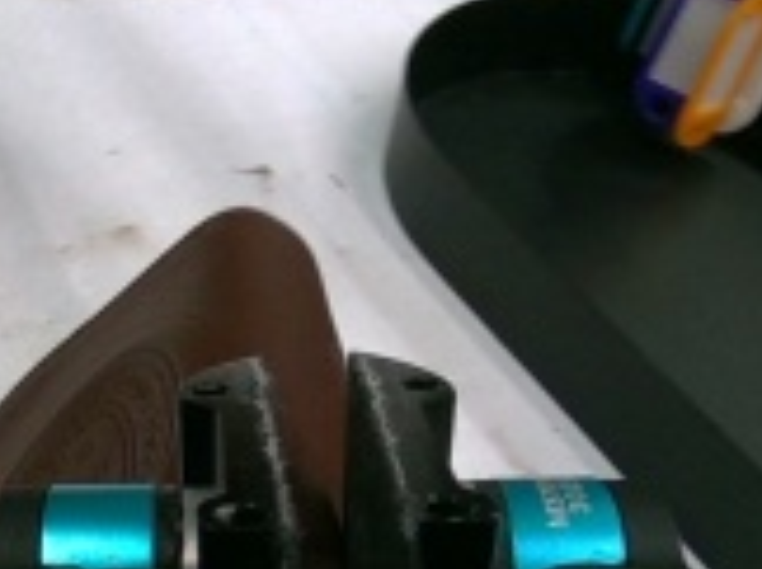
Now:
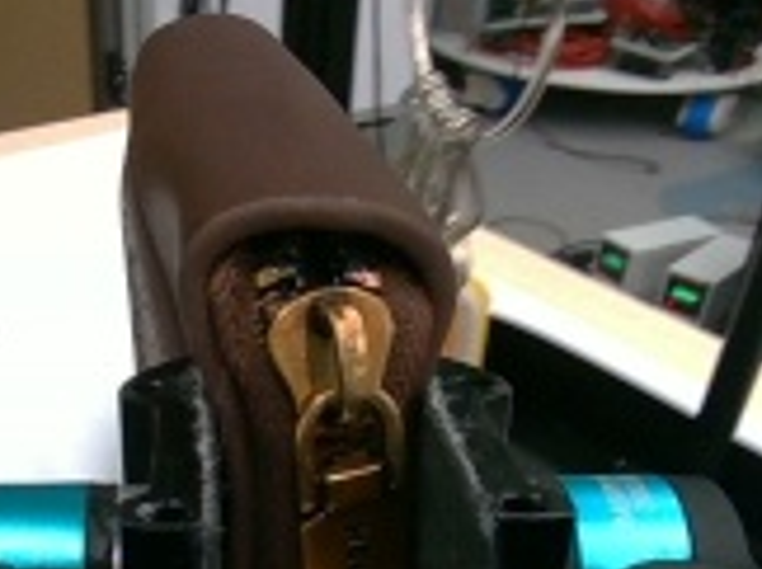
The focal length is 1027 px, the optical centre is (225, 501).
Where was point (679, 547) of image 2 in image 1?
on the gripper
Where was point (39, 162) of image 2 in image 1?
out of view
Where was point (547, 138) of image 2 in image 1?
out of view
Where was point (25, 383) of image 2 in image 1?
[244, 46]
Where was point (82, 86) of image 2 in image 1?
out of view
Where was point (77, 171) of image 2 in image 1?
out of view
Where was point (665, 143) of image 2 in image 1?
out of view
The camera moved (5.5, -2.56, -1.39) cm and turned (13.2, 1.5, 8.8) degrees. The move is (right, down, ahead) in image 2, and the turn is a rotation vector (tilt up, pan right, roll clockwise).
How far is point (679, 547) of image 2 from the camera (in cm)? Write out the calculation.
In image 1: it moves with the camera, so can't triangulate
Depth by eye ≈ 8.5 cm
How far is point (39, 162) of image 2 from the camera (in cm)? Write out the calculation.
In image 1: out of view, so can't triangulate
Depth by eye ≈ 57.3 cm
